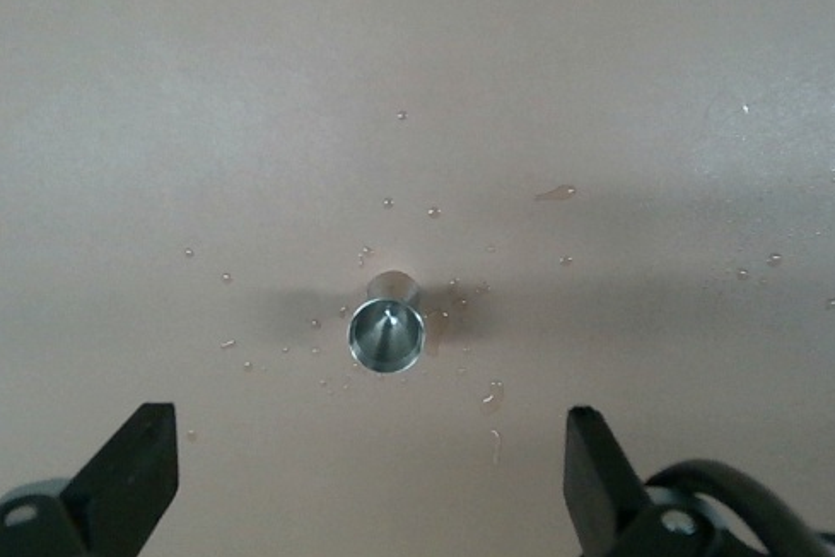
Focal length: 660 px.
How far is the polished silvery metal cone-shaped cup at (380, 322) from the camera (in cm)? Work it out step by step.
Physical span ≈ 4.5 cm
Endpoints: (350, 322), (422, 322)
Span in the image = 422 − 350 = 72 px
Distance = focal length × physical span ÷ span in the image = 660 × 4.5 ÷ 72 = 41.2 cm
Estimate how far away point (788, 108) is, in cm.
51.8
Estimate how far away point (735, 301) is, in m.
0.526
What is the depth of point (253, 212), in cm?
52.2
